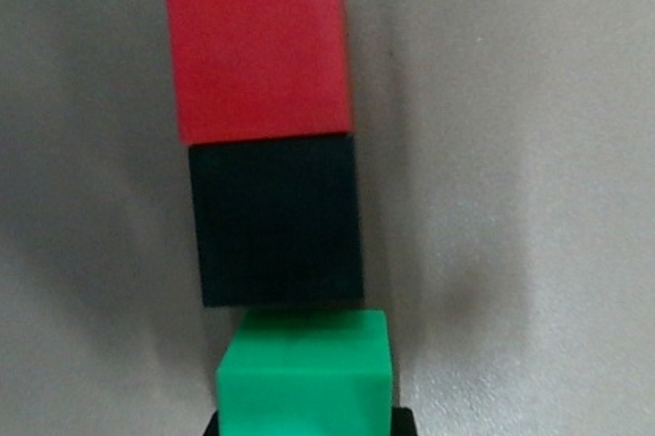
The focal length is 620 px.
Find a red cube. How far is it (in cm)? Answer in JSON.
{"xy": [260, 48], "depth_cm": 12.2}
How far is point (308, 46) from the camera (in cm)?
12.2
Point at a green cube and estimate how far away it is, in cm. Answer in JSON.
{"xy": [306, 414], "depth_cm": 12.4}
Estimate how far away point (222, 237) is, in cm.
12.7
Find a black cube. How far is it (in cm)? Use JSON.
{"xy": [276, 222], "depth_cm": 12.7}
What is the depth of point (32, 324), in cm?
17.0
